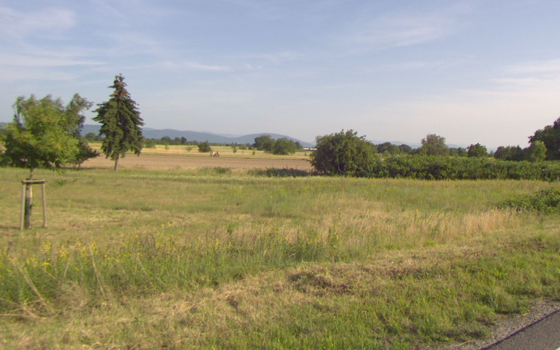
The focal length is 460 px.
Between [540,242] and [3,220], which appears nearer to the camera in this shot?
[540,242]

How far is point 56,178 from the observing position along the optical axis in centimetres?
3122

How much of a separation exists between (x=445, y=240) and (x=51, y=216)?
43.1 ft

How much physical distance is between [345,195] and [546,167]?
22.6 m

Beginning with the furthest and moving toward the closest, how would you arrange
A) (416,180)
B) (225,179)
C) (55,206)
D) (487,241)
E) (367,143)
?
(367,143) > (225,179) > (416,180) > (55,206) > (487,241)

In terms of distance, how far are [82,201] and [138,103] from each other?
29242 millimetres

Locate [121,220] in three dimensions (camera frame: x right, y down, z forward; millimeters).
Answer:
(-5283, 1442, 15805)

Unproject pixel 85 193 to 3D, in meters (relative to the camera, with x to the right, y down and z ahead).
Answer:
(-9.70, 0.85, 23.58)

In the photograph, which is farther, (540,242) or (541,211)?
(541,211)

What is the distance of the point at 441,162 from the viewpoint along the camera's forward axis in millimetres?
37624

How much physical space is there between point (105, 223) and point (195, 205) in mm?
4711

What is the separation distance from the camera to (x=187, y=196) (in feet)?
73.5

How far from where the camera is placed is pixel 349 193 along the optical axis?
2341 centimetres

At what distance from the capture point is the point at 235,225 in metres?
14.2

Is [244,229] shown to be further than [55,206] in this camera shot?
No

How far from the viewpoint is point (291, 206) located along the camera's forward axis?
18.2m

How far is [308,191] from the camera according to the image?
77.0ft

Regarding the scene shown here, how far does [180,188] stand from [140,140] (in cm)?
2439

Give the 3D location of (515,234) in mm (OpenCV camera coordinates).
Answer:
(5230, 1266, 10181)

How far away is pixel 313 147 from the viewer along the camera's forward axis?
43012 millimetres

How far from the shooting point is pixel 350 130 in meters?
41.2

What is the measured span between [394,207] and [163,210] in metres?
9.20

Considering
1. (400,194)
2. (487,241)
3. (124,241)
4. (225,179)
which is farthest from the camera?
(225,179)
